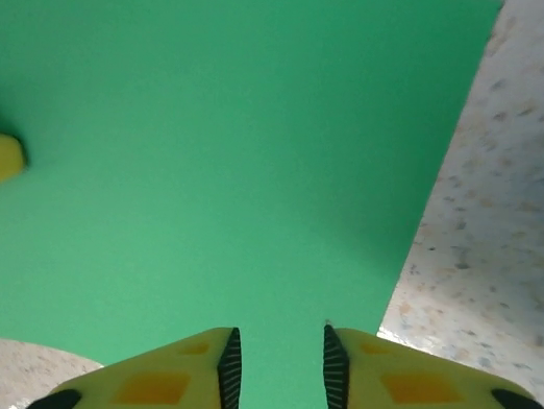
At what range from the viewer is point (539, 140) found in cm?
10.3

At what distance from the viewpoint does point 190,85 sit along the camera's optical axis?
15.8 centimetres

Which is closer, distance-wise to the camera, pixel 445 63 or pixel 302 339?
pixel 445 63

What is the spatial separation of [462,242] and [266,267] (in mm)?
70

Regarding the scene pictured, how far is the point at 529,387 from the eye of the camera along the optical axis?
0.11m

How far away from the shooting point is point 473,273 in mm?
114

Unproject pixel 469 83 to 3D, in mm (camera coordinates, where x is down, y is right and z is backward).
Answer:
(-33, 55, -111)

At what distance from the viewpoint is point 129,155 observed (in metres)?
0.17

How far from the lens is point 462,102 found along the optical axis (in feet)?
0.37

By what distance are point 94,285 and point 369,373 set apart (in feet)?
0.50

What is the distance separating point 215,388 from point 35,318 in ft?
0.55

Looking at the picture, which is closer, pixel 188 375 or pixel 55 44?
pixel 188 375

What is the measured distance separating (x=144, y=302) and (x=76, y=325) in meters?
0.04

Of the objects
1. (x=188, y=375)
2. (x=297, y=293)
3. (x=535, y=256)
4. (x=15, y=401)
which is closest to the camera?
(x=188, y=375)

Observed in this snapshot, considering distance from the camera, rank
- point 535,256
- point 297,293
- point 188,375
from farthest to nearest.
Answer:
point 297,293, point 535,256, point 188,375

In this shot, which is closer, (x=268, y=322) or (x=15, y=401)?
(x=268, y=322)

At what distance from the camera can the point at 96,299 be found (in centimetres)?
18.8

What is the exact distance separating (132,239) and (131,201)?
0.66 inches

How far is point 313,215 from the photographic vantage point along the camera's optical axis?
142 millimetres

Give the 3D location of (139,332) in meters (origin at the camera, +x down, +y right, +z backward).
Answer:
(0.058, -0.060, -0.186)

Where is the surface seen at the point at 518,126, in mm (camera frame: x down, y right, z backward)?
(-20, 65, -105)

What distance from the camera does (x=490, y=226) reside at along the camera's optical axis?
0.365ft
